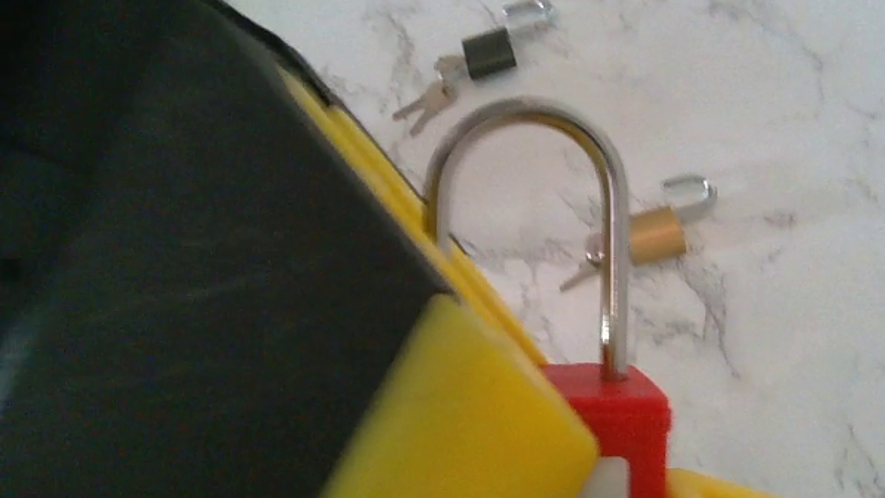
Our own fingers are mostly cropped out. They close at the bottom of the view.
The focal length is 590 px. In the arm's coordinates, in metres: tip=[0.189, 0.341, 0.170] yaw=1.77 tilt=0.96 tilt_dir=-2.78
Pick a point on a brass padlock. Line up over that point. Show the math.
Brass padlock: at (658, 231)
Spot straight below the gripper: (478, 496)
Error right in the image: about 0.050 m
Error up in the image: about 0.132 m
Image right, in the arm's axes = (cos(yaw), sin(yaw)) = (cos(1.77), sin(1.77)) = (-0.198, 0.980)
Image up, in the arm's axes = (-sin(yaw), cos(yaw)) = (-0.980, -0.198)
Move = error right * image right + error up * image up = 0.050 * (-0.198, 0.980) + 0.132 * (-0.980, -0.198) = (-0.139, 0.023) m
Goal = tip + move = (0.189, 0.341) + (-0.139, 0.023) = (0.050, 0.364) m
Distance to move = sqrt((-0.139)^2 + 0.023^2) = 0.141 m
Lined up before the move (within 0.02 m)? 0.141 >= 0.02, so no
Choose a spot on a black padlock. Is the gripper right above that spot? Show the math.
Black padlock: at (490, 51)
Spot straight below the gripper: (478, 496)
Error right in the image: about -0.026 m (as if seen from straight overhead; perspective puts the point's pixel right of the landing spot)
Error up in the image: about 0.264 m
Image right, in the arm's axes = (cos(yaw), sin(yaw)) = (cos(1.77), sin(1.77)) = (-0.198, 0.980)
Image up, in the arm's axes = (-sin(yaw), cos(yaw)) = (-0.980, -0.198)
Move = error right * image right + error up * image up = -0.026 * (-0.198, 0.980) + 0.264 * (-0.980, -0.198) = (-0.254, -0.078) m
Goal = tip + move = (0.189, 0.341) + (-0.254, -0.078) = (-0.065, 0.263) m
Distance to move = sqrt((-0.254)^2 + (-0.078)^2) = 0.266 m
Lined up (within 0.02 m)? 0.266 >= 0.02, so no
